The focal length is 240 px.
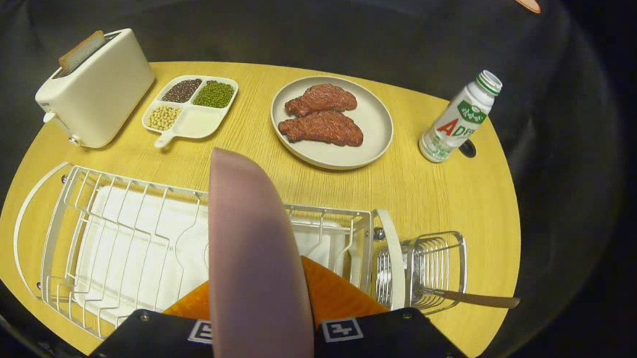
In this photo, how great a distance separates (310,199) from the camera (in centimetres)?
31.0

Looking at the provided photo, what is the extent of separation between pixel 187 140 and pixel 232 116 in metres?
0.092

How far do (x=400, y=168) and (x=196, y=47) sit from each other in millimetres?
526

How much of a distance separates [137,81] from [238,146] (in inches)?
10.57

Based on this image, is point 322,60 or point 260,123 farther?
point 322,60

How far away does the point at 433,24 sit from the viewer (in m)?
0.341

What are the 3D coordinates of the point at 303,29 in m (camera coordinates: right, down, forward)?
(-0.016, -0.347, 0.393)

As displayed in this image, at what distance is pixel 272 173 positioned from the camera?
1.058 ft

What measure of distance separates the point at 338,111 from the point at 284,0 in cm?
28.1

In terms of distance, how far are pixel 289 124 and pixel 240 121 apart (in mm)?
85

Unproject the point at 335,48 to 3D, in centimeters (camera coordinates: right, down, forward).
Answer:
(4.9, -31.4, 43.6)

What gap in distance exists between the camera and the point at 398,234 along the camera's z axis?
0.302 meters

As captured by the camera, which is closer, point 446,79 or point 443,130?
point 443,130

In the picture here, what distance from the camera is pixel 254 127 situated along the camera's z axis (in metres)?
0.363

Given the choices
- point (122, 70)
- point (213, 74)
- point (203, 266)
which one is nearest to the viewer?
point (203, 266)

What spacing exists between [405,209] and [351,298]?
25.6 centimetres

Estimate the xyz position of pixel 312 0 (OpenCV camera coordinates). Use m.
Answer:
(0.010, -0.387, 0.329)

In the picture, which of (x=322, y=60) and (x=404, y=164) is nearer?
(x=404, y=164)

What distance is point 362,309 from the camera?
85 millimetres

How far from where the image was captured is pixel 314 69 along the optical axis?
0.488m

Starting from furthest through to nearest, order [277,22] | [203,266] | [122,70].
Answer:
[277,22] > [122,70] > [203,266]

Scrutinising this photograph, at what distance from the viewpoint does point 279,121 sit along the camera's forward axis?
0.361 m

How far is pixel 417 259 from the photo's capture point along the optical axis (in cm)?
27.2
